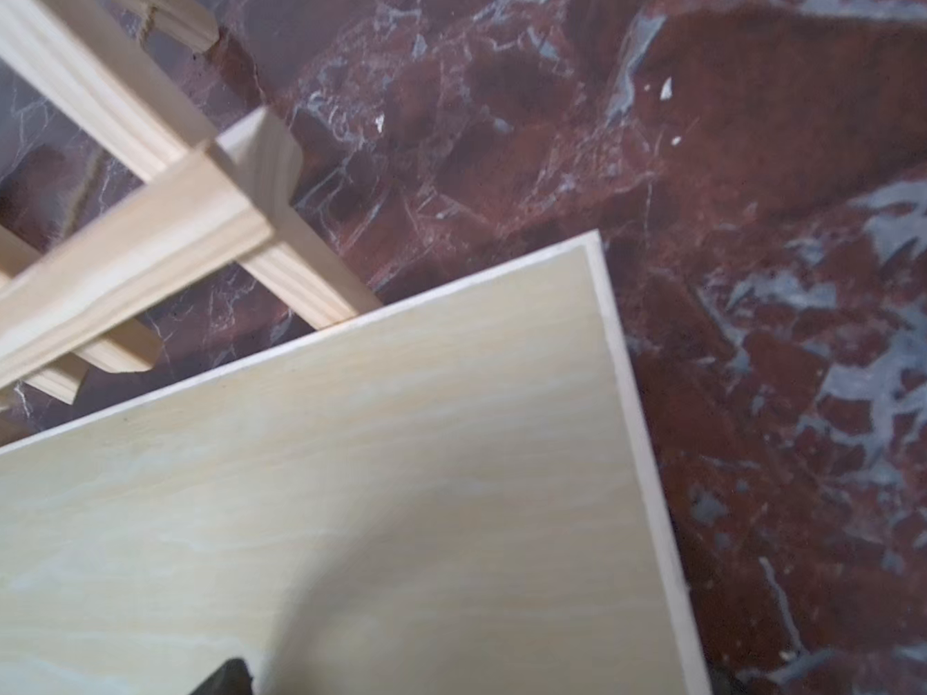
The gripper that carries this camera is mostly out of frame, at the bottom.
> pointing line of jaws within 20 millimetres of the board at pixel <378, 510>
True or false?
false
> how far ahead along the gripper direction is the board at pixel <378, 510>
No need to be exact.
2 centimetres
